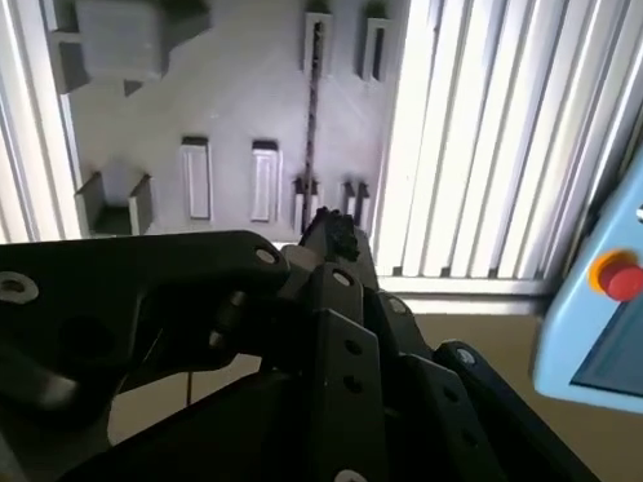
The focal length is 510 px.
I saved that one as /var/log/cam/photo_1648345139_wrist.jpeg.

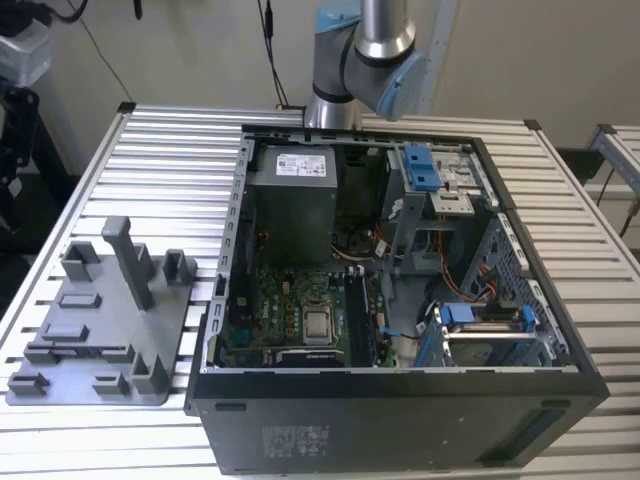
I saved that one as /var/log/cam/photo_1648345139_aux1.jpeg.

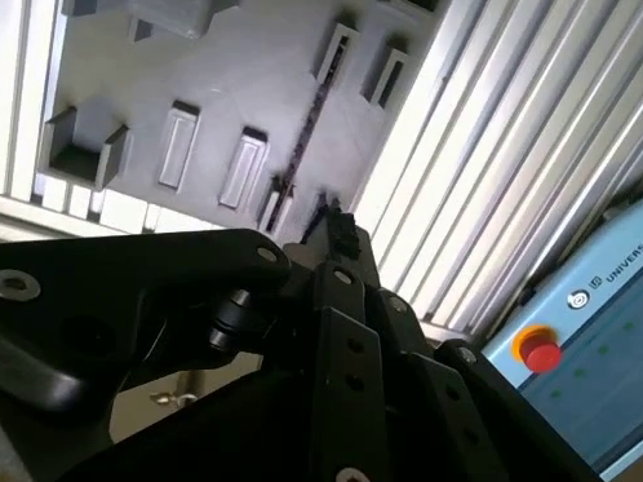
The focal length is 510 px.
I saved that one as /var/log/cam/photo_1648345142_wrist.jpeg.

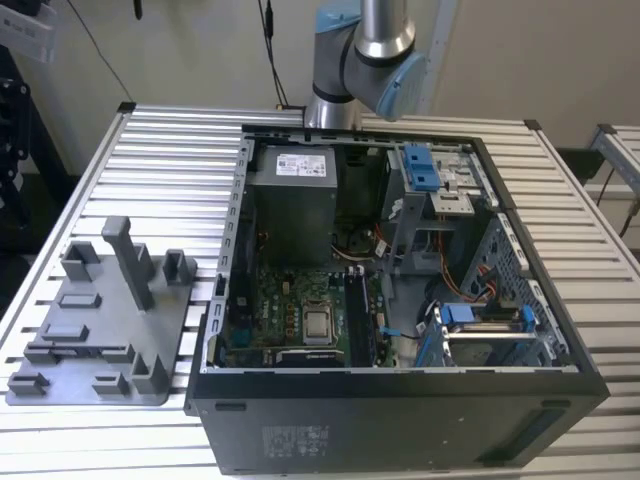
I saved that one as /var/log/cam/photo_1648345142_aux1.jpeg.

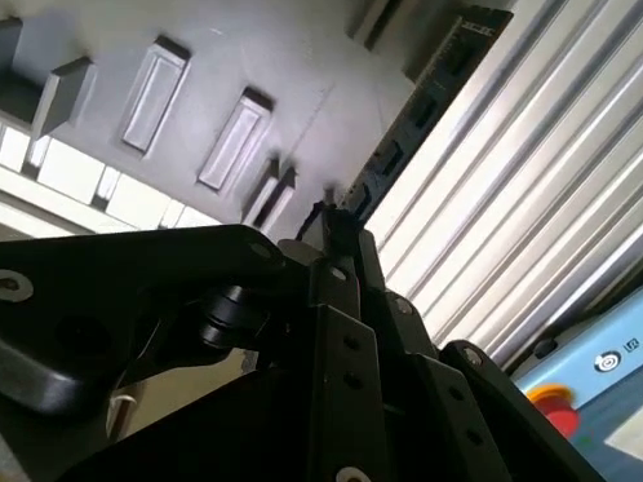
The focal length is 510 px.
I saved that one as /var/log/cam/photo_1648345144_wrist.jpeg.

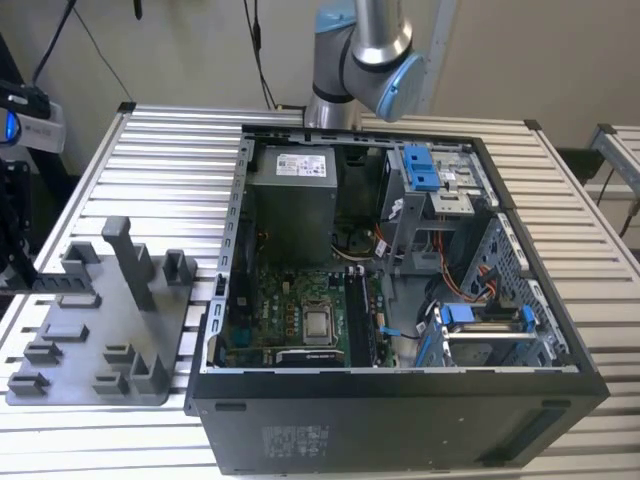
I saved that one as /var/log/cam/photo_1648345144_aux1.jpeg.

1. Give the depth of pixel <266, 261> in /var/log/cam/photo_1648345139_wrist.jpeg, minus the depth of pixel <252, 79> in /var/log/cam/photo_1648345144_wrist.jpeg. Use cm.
-15.2
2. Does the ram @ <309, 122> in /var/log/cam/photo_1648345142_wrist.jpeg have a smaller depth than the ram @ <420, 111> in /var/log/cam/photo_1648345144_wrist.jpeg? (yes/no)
no
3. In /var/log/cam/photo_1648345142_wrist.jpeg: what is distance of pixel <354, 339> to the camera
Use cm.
9.3
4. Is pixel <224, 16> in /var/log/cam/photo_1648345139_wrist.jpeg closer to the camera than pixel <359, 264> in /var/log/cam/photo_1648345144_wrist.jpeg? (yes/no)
no
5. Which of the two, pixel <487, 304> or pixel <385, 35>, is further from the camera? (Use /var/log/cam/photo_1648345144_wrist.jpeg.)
pixel <487, 304>
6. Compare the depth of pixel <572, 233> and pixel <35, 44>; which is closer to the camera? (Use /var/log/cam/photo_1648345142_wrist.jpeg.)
pixel <35, 44>
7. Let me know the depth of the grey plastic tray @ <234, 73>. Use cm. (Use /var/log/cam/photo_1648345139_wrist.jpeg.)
32.8
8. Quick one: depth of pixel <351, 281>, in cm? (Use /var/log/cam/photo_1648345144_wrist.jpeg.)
12.7
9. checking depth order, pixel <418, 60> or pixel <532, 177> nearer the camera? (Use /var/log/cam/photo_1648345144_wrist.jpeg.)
pixel <418, 60>
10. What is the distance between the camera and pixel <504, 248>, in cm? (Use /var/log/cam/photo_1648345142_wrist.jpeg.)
40.8
